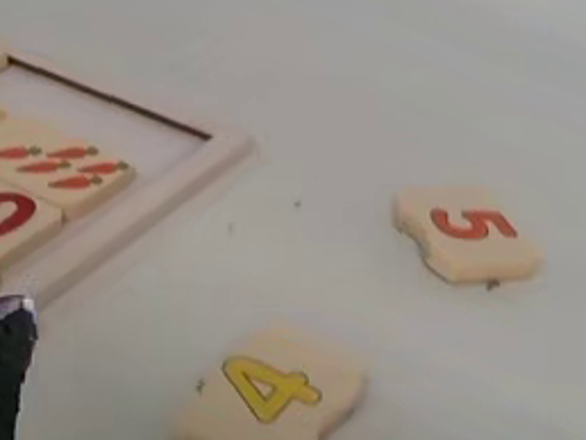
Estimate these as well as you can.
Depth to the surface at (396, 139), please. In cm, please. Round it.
28 centimetres
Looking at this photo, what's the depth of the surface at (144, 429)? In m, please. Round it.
0.17 metres
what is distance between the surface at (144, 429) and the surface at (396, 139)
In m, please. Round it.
0.14 metres
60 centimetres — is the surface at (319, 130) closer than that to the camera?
yes
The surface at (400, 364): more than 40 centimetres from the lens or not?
no
